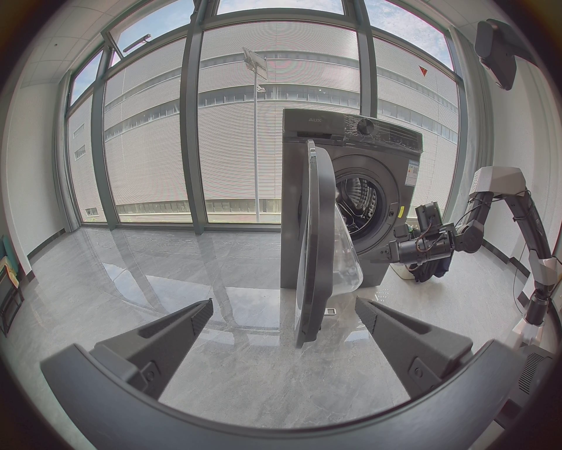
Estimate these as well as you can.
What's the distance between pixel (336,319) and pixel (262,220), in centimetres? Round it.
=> Around 105 cm
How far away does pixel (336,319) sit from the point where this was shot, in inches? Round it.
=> Around 25 in
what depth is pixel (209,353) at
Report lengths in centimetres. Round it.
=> Around 46 cm
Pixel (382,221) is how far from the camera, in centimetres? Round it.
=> Around 61 cm
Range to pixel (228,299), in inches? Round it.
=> Around 29 in
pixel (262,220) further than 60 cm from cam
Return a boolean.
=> True
